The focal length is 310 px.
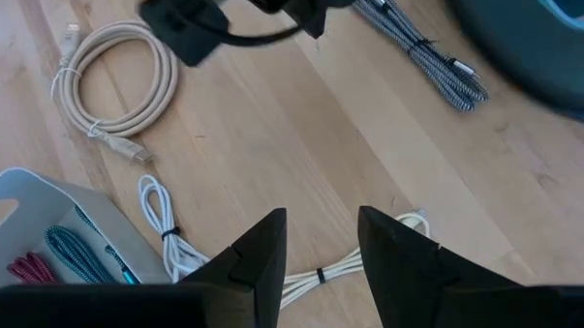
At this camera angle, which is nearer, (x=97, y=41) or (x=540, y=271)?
(x=540, y=271)

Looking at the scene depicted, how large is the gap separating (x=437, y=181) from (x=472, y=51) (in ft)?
0.410

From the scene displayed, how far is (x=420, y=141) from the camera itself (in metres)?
0.273

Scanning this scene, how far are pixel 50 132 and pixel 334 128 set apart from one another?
1.029 ft

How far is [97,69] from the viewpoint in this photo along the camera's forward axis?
35.3 cm

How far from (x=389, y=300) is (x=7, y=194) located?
312 mm

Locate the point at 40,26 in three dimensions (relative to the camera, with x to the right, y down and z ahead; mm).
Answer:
(-312, -170, 384)

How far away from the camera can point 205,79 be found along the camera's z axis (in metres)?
0.325

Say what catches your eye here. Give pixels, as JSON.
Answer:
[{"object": "white cable", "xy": [309, 274]}]

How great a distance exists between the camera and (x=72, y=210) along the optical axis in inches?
12.26

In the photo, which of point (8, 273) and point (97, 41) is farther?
point (97, 41)

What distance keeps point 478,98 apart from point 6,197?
1.309ft

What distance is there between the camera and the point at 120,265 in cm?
28.4

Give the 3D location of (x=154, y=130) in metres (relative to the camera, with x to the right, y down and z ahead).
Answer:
(-0.142, -0.035, 0.323)

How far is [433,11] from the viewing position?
0.297 metres

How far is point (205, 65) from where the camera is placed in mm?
330

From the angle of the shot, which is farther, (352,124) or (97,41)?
(97,41)

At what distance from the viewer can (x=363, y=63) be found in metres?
0.298
